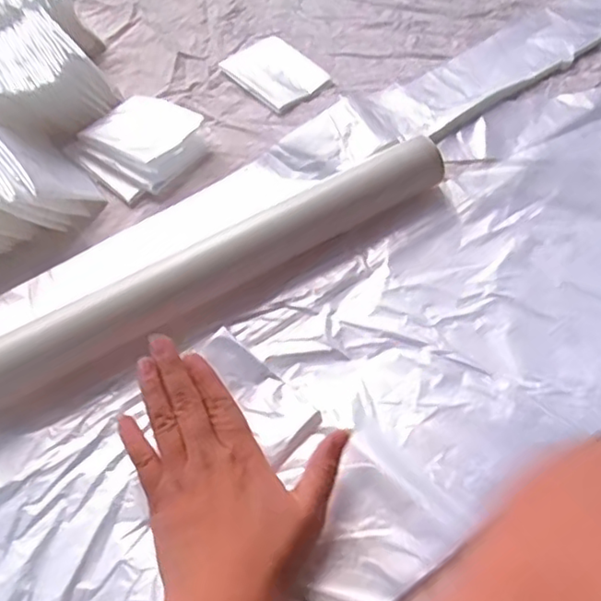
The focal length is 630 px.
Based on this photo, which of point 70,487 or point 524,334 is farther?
point 524,334

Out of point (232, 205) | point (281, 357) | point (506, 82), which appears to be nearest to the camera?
point (281, 357)

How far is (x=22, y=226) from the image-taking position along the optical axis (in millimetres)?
459

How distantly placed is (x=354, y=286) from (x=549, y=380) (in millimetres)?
138

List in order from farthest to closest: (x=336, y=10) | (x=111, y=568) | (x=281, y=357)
(x=336, y=10) > (x=281, y=357) > (x=111, y=568)

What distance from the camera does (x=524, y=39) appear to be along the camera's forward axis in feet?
1.817

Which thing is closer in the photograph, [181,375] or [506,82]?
[181,375]

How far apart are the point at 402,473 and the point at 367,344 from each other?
3.41 inches

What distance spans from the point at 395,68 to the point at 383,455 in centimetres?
35.2

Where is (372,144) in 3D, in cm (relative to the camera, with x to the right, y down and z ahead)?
(5.5, -11.9, 47.9)

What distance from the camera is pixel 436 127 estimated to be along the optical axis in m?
0.507

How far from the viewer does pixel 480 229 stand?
1.466 ft

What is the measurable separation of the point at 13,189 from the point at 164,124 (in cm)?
12.5

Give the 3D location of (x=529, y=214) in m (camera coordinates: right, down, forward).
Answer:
(0.164, -0.062, 0.449)

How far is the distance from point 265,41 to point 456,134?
0.202 meters

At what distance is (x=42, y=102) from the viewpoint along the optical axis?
0.494m

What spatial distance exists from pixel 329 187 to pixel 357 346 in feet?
0.406

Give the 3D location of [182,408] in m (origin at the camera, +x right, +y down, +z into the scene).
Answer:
(-0.067, 0.062, 0.358)

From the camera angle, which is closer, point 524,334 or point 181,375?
point 181,375

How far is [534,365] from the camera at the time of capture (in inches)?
15.56

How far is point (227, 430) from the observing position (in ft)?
1.161

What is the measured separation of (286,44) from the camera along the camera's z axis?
574 mm

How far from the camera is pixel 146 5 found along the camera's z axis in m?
0.621
